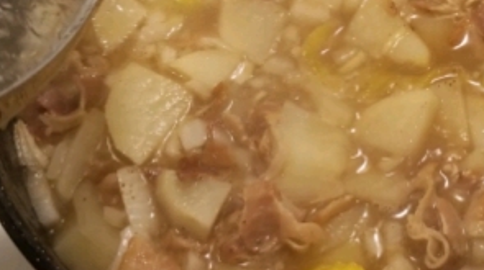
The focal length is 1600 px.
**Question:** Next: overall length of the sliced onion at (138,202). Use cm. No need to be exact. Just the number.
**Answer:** 2

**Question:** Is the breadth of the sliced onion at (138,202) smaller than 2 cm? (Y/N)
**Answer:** Y

